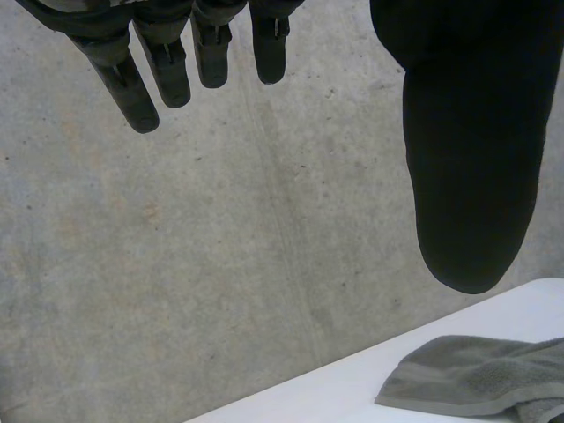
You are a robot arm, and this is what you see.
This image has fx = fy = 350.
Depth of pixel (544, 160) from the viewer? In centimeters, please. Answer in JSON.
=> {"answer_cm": 92.5}
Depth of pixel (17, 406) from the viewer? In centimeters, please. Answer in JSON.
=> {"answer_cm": 59.7}
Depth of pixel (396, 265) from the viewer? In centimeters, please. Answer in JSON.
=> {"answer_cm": 79.5}
